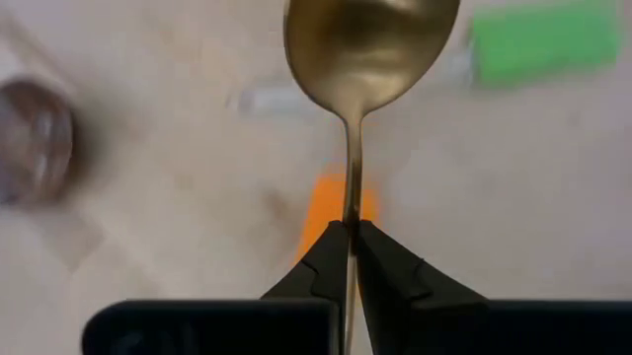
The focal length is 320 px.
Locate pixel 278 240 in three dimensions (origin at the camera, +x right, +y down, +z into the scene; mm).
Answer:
(-19, 30, 157)

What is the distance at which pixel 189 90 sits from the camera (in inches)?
6.42

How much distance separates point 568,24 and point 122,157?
22.6 cm

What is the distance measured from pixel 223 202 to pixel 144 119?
0.060 metres

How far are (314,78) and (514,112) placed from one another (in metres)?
0.103

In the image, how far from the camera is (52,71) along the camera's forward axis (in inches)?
6.64

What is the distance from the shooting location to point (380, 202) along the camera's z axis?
15.4cm

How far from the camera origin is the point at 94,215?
0.542ft

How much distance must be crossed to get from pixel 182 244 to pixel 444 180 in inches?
5.24

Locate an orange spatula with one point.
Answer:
(331, 213)

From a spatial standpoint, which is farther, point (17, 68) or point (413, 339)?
point (17, 68)

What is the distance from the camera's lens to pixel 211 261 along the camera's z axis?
16.0 centimetres

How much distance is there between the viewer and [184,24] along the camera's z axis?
0.164 meters

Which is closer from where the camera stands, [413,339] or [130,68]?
[413,339]

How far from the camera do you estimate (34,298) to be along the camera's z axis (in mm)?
167

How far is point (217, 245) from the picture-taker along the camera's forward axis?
16.0 cm

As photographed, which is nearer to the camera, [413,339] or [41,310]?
[413,339]

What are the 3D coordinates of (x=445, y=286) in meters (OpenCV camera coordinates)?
(0.025, 0.021, 0.062)

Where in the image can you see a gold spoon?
[370,44]
